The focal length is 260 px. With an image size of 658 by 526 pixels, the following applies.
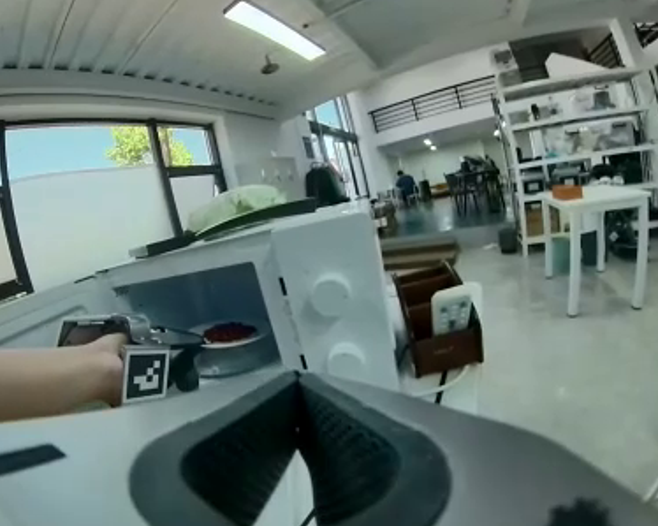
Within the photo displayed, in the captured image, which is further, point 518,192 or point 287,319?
point 518,192

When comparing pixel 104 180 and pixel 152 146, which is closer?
pixel 104 180

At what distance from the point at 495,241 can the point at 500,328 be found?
2281 millimetres

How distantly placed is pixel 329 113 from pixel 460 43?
2498 millimetres

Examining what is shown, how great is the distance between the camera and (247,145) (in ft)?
11.51

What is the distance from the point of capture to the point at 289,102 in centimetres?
373.8

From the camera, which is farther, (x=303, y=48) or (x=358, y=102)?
(x=358, y=102)

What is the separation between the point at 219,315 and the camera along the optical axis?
60.1 cm

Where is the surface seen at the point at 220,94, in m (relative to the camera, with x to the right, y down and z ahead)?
(-1.440, -2.289, 2.997)

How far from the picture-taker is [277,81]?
3.16 meters

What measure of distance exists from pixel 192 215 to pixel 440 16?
3.45 m

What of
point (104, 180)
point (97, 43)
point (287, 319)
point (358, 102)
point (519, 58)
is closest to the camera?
point (287, 319)

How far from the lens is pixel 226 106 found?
10.160 ft

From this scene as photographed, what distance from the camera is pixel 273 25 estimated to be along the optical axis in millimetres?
1556

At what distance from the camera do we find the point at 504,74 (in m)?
2.38

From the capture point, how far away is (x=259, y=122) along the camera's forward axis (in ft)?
12.25

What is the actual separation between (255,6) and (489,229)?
145.91 inches

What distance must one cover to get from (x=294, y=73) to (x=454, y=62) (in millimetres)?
2667

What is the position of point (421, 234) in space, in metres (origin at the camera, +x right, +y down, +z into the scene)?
(1.355, -0.400, 3.793)

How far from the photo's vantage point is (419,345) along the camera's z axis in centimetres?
35.4

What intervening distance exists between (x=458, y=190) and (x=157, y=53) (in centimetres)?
454.6

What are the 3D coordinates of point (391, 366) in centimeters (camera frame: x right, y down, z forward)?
(6.5, 10.7, 26.6)

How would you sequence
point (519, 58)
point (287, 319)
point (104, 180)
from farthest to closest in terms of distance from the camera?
point (519, 58)
point (104, 180)
point (287, 319)
